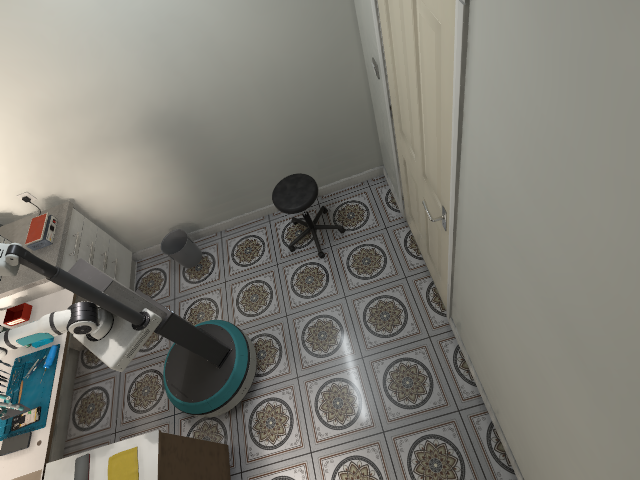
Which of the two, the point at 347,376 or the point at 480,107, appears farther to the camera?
the point at 347,376

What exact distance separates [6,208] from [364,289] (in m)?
2.573

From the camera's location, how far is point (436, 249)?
217.2 cm

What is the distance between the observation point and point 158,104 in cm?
233.2

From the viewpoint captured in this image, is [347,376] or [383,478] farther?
[347,376]

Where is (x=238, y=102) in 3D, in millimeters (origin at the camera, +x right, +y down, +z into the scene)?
(-513, -865, 2436)

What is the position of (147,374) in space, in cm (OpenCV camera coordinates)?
(-126.2, 98.4, 283.2)

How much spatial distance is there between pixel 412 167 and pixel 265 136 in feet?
3.704

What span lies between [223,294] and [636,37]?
9.455ft

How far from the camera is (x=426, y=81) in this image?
133.5 centimetres

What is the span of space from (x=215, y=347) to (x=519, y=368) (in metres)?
1.661

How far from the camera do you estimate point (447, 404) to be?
222.9 centimetres

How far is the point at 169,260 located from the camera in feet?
11.013

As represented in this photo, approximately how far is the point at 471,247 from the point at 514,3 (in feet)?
3.006

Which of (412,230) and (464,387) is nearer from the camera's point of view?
(464,387)

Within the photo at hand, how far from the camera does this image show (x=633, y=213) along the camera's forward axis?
0.562 m

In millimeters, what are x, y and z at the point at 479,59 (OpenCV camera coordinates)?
(361, -409, 878)

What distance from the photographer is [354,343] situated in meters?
2.555

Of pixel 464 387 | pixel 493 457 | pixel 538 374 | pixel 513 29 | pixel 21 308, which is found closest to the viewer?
pixel 513 29

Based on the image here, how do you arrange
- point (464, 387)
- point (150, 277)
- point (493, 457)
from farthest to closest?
point (150, 277)
point (464, 387)
point (493, 457)

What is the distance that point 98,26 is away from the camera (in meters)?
1.934

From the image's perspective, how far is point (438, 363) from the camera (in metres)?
2.356

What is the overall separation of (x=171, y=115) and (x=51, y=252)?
1173 mm
